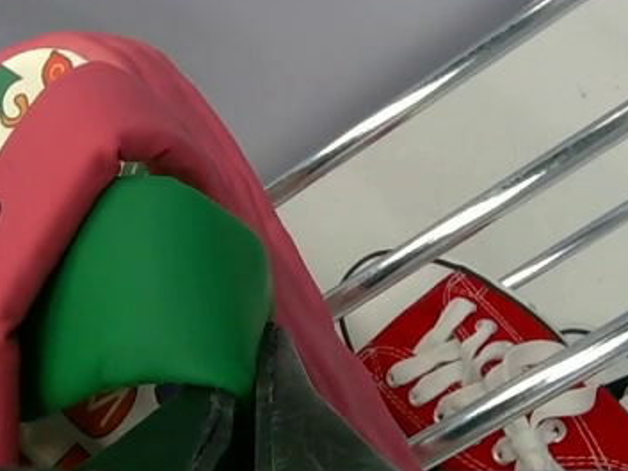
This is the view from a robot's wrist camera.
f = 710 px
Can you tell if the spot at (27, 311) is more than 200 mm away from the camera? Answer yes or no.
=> no
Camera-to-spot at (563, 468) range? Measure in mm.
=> about 265 mm
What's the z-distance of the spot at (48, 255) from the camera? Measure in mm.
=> about 123 mm
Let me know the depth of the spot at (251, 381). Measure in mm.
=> about 108 mm
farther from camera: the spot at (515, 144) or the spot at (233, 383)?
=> the spot at (515, 144)
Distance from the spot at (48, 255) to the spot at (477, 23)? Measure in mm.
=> about 712 mm
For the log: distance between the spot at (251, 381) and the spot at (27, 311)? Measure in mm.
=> about 51 mm
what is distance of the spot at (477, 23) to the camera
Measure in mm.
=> about 760 mm
